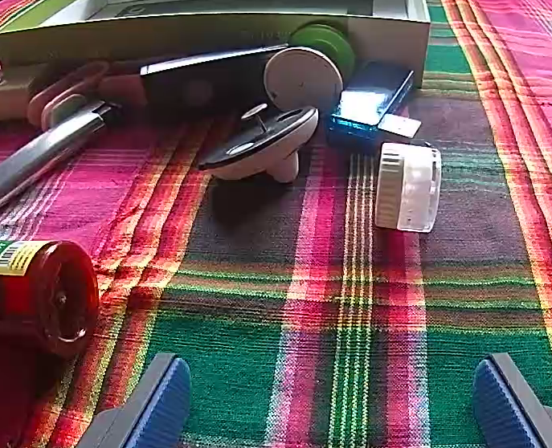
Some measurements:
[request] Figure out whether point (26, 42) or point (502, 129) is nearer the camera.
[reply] point (502, 129)
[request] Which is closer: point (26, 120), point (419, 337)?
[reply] point (419, 337)
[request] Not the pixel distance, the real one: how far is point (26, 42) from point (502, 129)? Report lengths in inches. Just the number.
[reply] 9.9
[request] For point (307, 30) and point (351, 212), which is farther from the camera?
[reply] point (307, 30)
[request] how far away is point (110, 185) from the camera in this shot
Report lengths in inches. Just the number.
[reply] 7.4
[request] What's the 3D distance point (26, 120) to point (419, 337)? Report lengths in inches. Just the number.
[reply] 8.8
